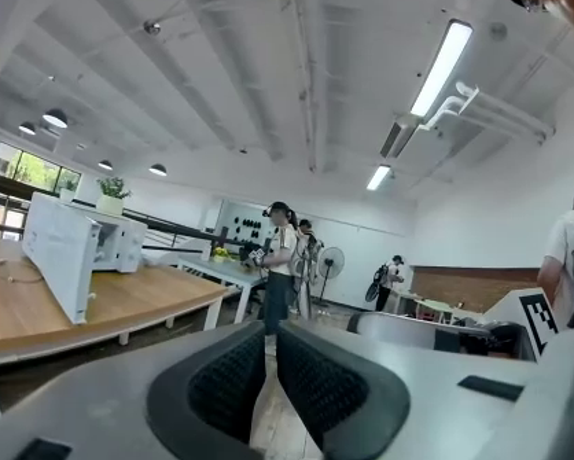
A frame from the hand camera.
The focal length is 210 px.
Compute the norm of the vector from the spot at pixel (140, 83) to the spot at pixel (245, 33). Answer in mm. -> 2538 mm
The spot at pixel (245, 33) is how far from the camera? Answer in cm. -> 201.2 cm
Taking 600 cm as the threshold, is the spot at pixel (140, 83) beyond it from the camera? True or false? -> False
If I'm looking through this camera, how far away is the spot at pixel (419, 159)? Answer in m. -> 3.643 m
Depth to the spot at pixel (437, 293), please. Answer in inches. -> 146.2 in
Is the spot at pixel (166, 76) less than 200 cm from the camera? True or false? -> False
